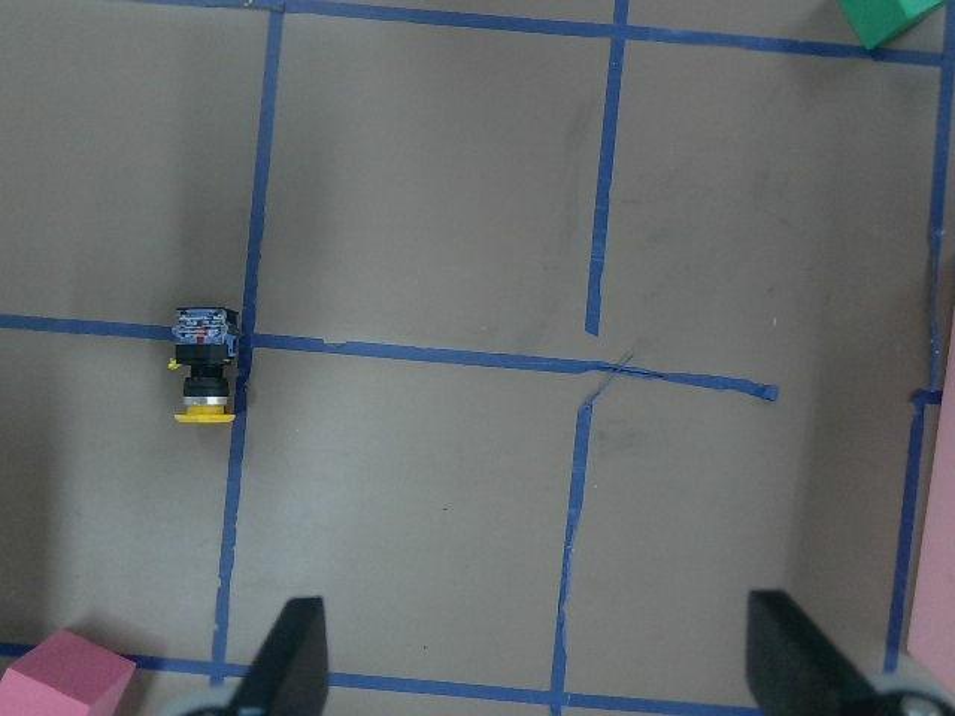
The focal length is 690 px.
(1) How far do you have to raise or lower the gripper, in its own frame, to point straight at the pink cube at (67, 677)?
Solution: down 178 mm
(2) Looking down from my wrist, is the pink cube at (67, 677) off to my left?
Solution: yep
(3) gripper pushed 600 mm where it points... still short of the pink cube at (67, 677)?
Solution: nope
